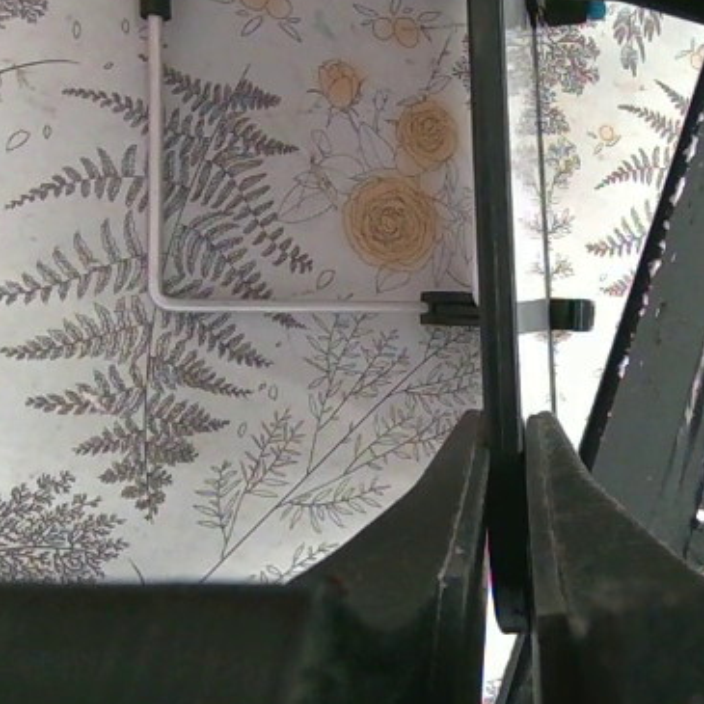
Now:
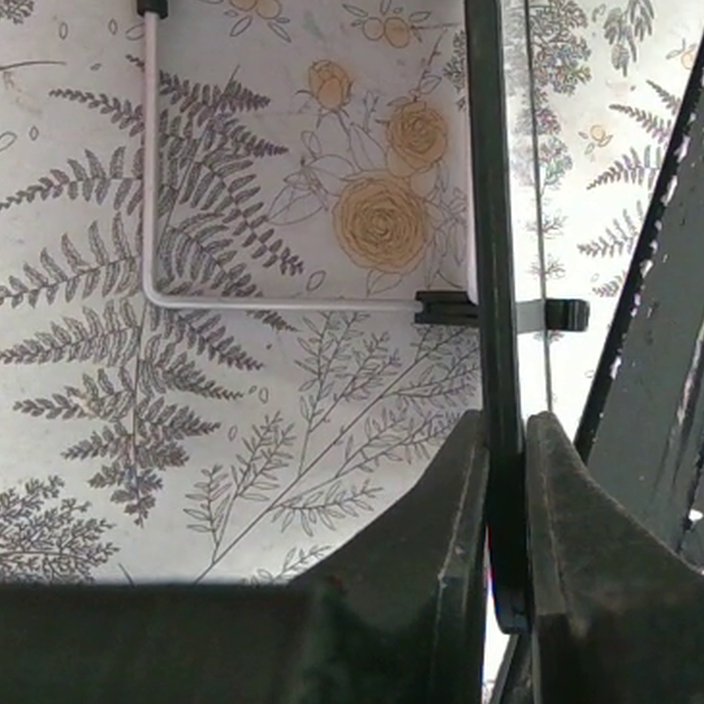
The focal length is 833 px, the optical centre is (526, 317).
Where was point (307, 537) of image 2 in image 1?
[315, 534]
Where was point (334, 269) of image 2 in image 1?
[343, 267]
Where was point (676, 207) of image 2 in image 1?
[684, 207]
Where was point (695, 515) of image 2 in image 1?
[702, 516]
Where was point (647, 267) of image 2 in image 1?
[655, 266]
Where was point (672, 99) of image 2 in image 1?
[680, 99]
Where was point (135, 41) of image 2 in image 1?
[145, 41]
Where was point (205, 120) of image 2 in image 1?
[216, 119]
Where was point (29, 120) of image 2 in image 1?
[43, 118]
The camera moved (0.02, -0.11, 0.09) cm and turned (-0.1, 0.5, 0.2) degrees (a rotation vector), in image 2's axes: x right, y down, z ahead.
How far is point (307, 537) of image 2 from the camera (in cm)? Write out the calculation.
Match in image 1: (315, 534)
Lens distortion: small
Without the rotation = (315, 534) rotated by (0.1, -0.5, -0.2) degrees = (308, 534)
Shift in y = 534 - 537 = -3 px, too small to triangulate
Depth by eye: about 29.6 cm
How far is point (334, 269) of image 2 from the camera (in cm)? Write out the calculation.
Match in image 1: (343, 267)
Lens distortion: small
Without the rotation = (343, 267) rotated by (0.1, -0.5, -0.2) degrees = (335, 266)
Shift in y = 266 - 269 = -3 px, too small to triangulate
Depth by eye: about 31.3 cm
